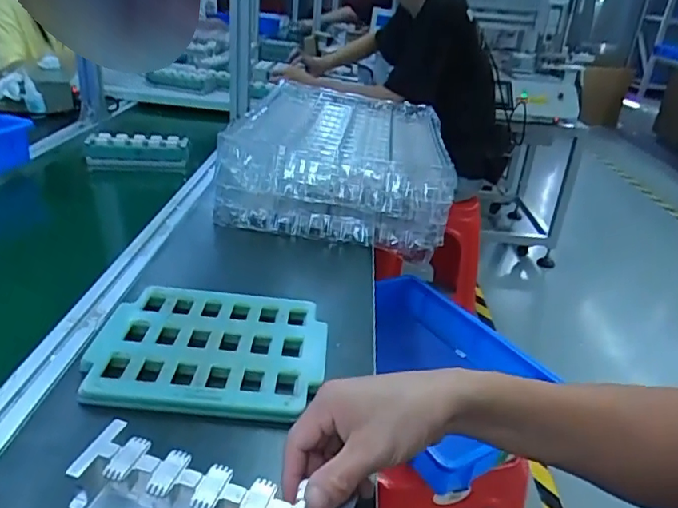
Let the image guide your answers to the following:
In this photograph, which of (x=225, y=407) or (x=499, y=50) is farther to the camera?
(x=499, y=50)

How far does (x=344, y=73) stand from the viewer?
2.303 m

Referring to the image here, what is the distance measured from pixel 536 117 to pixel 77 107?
5.160 ft

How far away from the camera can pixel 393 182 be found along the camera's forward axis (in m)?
0.782

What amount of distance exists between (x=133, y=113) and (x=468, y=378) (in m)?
1.424

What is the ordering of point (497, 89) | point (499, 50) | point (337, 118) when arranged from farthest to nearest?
point (499, 50) > point (497, 89) > point (337, 118)

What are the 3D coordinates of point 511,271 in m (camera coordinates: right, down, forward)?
(0.801, 0.084, 2.496)

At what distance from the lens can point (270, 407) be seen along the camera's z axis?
474 millimetres

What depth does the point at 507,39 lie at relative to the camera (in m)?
2.507

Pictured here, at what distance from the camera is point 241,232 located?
2.711 feet

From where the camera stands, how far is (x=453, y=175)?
773 millimetres

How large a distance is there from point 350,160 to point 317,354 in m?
0.344

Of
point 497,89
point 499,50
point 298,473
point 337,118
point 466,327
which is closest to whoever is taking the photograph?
point 298,473

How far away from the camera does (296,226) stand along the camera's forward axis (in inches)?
32.15

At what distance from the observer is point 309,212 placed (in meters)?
0.807

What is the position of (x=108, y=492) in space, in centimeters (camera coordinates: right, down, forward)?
(-16.4, 17.0, 38.2)

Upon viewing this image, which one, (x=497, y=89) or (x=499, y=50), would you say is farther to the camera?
(x=499, y=50)

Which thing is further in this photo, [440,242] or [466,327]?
[466,327]

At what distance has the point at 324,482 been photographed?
34.9 cm

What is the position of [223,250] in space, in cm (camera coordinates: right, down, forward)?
(-18.1, -0.6, 84.2)

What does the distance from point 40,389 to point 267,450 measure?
217mm

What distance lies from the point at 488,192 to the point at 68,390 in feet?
8.278

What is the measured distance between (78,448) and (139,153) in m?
0.747
